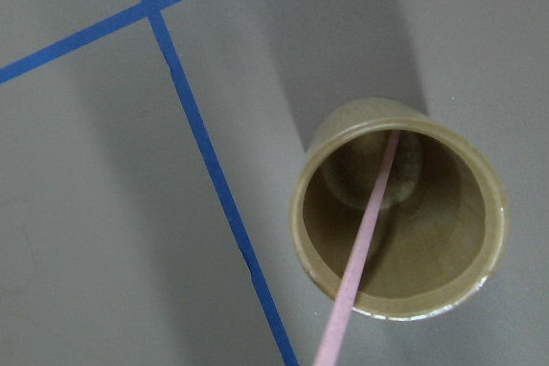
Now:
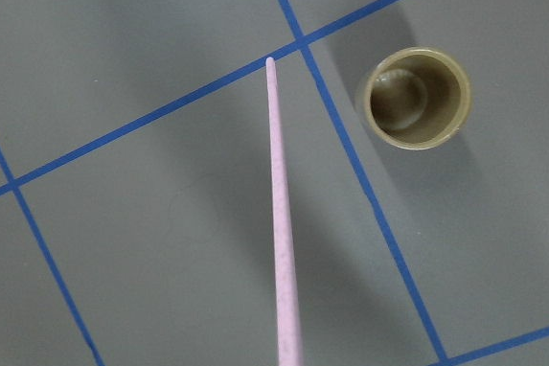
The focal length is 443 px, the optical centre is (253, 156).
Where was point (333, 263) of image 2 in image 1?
[193, 340]
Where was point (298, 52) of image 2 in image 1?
[146, 20]
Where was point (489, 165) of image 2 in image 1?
hidden
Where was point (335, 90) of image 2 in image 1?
[199, 87]
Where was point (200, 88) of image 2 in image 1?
[2, 68]
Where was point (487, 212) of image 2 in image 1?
hidden
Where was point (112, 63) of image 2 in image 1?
out of view
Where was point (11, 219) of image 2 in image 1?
out of view
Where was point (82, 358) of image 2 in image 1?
out of view
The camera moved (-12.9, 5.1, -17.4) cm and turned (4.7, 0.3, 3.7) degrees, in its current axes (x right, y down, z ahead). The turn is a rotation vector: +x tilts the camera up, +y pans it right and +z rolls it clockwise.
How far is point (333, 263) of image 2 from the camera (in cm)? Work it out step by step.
Match in image 1: (193, 340)
Lens distortion: small
Without the rotation = (193, 340) rotated by (-4.7, -0.3, -3.7) degrees = (202, 388)
Parallax in x = 202 - 333 = -131 px
Pixels from centre = 202 - 253 = -51 px
Depth = (focal length * move right - pixels from centre * move ahead) / parallax = (443 * (-12.9) - (-51) * (-17.4)) / (-131) = (-5714.7 - 887.4) / (-131) = -6602.1 / (-131) = 50.4 cm
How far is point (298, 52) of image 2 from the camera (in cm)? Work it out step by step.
Match in image 1: (146, 20)
Lens distortion: small
Without the rotation = (146, 20) rotated by (-4.7, -0.3, -3.7) degrees = (139, 66)
Parallax in x = 139 - 298 = -159 px
Pixels from centre = 139 - 253 = -114 px
Depth = (focal length * move right - pixels from centre * move ahead) / parallax = (443 * (-12.9) - (-114) * (-17.4)) / (-159) = (-5714.7 - 1983.6) / (-159) = -7698.3 / (-159) = 48.4 cm
